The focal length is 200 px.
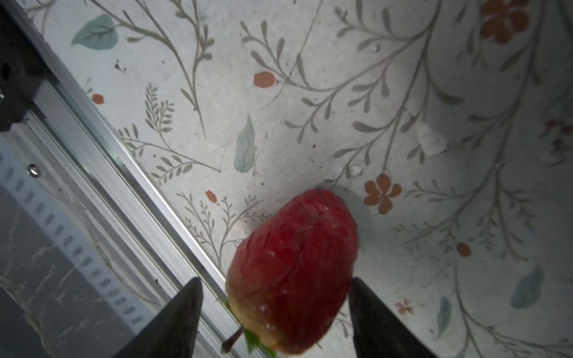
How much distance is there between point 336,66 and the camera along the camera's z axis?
0.089 metres

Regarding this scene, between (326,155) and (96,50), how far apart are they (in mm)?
138

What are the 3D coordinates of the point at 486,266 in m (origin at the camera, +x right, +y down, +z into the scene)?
(0.104, 0.043, 0.100)

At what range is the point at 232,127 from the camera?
108 millimetres

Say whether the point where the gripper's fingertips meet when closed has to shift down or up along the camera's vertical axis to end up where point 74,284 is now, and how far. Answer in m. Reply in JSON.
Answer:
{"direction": "down", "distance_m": 0.045}

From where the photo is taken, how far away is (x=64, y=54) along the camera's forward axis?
0.387ft

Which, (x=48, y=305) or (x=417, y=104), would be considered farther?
(x=48, y=305)

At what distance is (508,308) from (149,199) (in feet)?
0.706

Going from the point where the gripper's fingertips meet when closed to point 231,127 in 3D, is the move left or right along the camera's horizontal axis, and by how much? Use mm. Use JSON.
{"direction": "left", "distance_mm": 23}

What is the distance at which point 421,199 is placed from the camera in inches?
3.83

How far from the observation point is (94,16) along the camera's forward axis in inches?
4.21

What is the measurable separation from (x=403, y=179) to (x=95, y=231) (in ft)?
0.700

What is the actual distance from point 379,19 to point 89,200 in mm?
207

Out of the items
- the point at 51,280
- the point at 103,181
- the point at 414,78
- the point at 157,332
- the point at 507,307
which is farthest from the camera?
the point at 51,280

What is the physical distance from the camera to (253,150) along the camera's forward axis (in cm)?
10.9

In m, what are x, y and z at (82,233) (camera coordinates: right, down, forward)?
(-0.154, 0.044, 0.160)

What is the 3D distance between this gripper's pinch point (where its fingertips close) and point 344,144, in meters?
0.073

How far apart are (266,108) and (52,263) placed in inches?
9.48

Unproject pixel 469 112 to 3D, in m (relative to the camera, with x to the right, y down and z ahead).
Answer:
(0.080, -0.024, 0.083)

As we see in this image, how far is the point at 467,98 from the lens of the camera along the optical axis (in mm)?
82

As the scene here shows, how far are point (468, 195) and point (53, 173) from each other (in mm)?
258

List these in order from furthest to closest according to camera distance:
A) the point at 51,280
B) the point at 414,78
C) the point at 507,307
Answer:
the point at 51,280
the point at 507,307
the point at 414,78

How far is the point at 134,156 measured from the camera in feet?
0.424

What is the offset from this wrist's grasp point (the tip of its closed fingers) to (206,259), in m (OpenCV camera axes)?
(-0.048, 0.005, 0.048)

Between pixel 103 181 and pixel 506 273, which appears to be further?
pixel 103 181

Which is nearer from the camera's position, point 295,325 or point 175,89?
point 295,325

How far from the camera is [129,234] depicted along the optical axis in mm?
154
